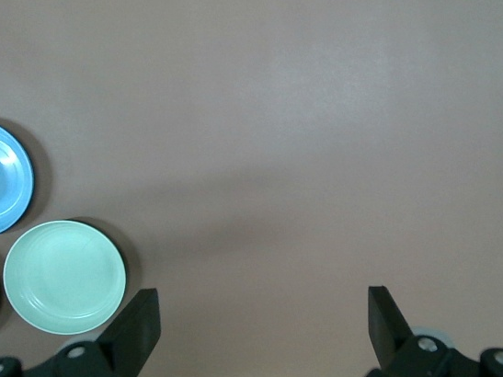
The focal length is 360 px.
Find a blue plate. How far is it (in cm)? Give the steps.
Position in the image: (13, 179)
Edges: (12, 136), (12, 224)
Span in pixels = 224 - 136 = 88 px
True span ≈ 14.4 cm
Distance from the camera = focal length × true span / span in pixels = 360 × 14.4 / 88 = 58.9 cm
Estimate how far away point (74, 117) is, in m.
0.587
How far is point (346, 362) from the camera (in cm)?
64.6
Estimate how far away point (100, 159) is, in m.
0.595
